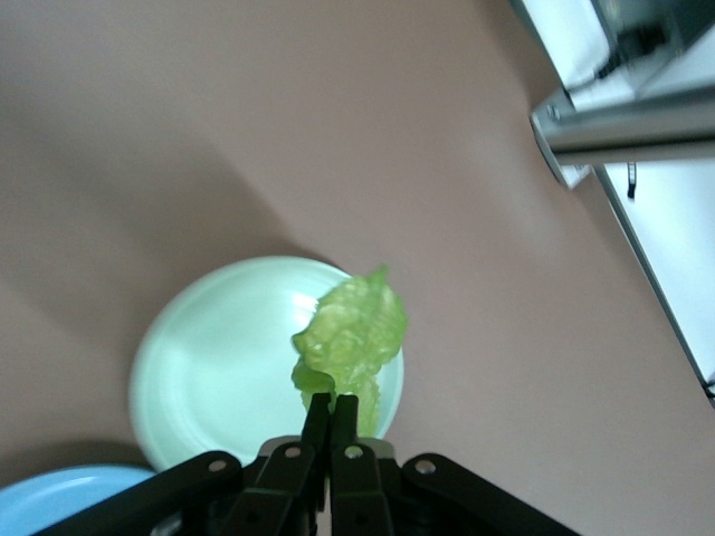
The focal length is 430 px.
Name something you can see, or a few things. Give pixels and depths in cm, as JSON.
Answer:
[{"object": "plate", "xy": [213, 369], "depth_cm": 32.0}]

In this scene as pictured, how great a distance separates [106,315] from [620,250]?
18.53 inches

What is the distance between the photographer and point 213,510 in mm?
108

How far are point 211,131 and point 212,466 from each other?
9.77 inches

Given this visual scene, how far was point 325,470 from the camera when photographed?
0.129 meters

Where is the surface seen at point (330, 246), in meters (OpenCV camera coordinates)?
(-0.024, -0.021, 0.342)

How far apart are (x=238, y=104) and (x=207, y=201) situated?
2.80 inches

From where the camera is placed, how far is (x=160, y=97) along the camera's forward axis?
0.284 m

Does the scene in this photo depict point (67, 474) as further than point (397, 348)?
Yes

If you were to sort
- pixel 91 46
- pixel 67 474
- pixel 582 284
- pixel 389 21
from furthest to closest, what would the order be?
pixel 582 284
pixel 389 21
pixel 67 474
pixel 91 46

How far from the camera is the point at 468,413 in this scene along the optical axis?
41.8cm

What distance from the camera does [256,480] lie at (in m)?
0.106

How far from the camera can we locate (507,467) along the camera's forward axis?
44.8 cm

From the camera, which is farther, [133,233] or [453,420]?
[453,420]

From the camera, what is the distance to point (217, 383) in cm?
32.2

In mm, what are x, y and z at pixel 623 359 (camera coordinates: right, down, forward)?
(291, 95, 475)

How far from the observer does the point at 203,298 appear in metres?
0.298

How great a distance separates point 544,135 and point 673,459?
1.482 ft
